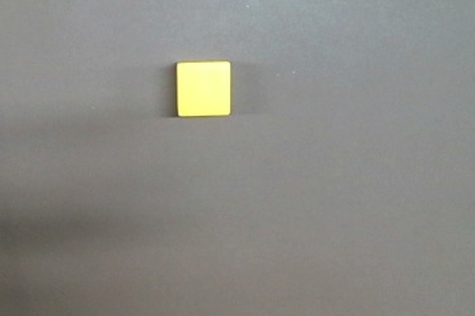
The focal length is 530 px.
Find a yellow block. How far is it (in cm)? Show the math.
Location: (203, 79)
Edges: (204, 61), (204, 115)
Apparent span = 115 − 61 = 54 px
True span ≈ 5.1 cm
Distance from the camera = focal length × true span / apparent span = 530 × 5.1 / 54 = 50.1 cm
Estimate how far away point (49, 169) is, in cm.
57.3
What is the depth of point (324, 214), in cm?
58.7
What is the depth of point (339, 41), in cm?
53.2
